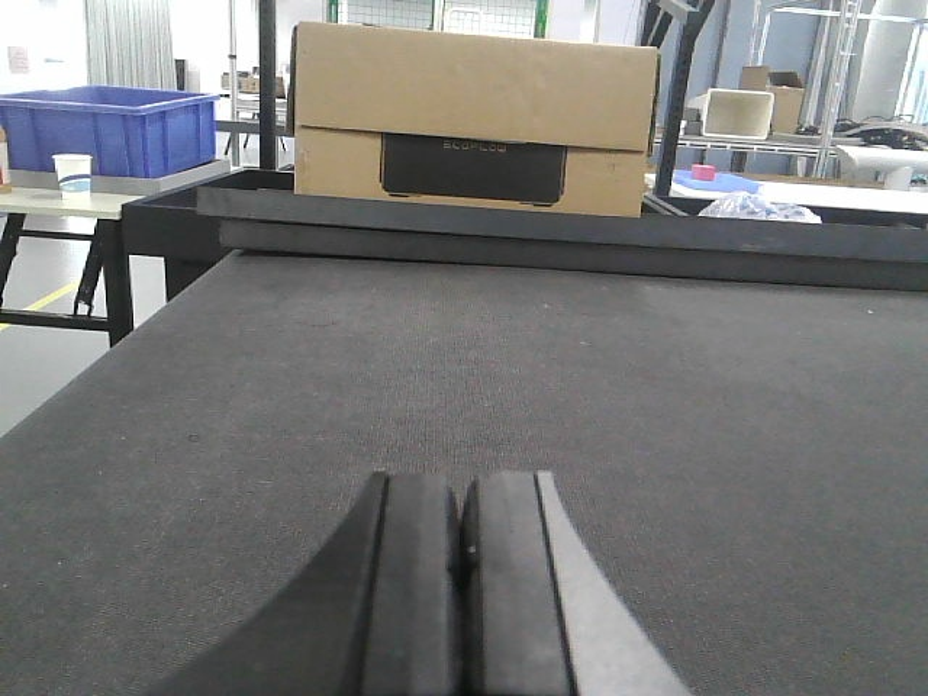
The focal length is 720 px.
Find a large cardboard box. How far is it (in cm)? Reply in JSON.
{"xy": [473, 110], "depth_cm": 89.6}
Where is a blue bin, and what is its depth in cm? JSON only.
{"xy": [110, 128], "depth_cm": 137.7}
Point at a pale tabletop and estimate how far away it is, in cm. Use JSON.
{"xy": [100, 202], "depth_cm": 131.4}
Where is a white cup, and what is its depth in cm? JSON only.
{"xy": [71, 171], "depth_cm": 132.8}
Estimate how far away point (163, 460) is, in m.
0.437
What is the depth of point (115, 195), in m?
1.397
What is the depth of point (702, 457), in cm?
47.8
